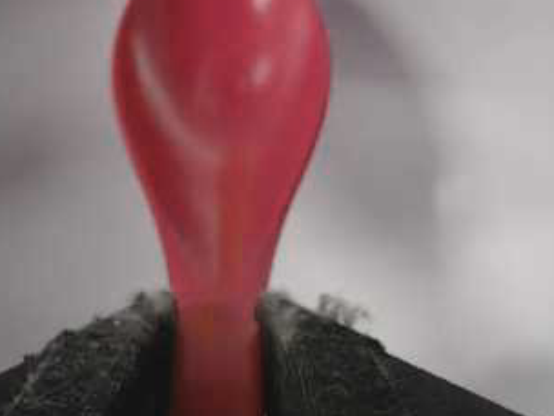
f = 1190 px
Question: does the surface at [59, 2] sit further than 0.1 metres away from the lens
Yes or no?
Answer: Yes.

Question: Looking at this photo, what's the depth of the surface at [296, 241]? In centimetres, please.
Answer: 23.5 centimetres.

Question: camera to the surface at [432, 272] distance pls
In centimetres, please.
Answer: 22.9 centimetres.

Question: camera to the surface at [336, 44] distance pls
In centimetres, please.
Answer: 23.4 centimetres.

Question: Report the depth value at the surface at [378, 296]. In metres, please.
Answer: 0.231 metres.

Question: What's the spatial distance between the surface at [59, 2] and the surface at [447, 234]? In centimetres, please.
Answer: 8.5 centimetres.

